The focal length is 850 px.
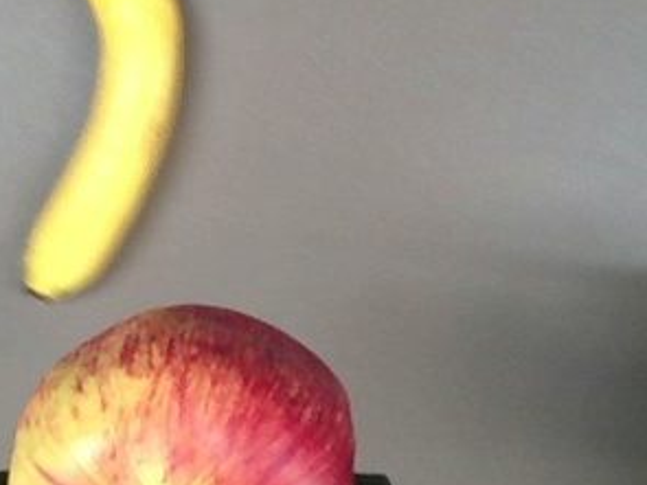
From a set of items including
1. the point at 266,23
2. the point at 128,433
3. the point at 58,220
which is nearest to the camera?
the point at 128,433

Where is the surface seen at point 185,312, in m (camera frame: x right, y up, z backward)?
(-0.027, -0.014, -0.164)

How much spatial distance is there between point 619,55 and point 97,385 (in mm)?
364

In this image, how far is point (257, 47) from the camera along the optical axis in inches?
16.70

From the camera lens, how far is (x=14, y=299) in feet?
1.413

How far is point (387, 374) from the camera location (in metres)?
0.446

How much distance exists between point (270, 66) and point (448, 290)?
145 millimetres

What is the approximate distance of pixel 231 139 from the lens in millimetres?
428

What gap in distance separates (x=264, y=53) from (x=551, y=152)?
0.499 ft

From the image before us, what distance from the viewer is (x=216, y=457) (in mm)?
138

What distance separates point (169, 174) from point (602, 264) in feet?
0.733

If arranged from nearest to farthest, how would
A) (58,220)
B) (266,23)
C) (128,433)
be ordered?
(128,433) < (58,220) < (266,23)

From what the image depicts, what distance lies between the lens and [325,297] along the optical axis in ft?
1.443

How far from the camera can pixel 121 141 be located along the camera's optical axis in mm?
385

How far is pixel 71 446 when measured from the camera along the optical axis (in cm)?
13.8

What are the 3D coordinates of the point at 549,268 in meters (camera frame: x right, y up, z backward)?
(0.113, -0.013, -0.444)

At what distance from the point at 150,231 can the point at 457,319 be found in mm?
163

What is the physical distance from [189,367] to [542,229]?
1.070 feet

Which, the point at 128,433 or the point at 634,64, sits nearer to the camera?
the point at 128,433

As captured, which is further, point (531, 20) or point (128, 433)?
point (531, 20)

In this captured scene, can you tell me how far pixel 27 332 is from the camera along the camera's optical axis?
1.421ft

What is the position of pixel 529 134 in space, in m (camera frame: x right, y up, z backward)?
(0.102, 0.054, -0.436)

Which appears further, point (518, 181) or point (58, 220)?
point (518, 181)
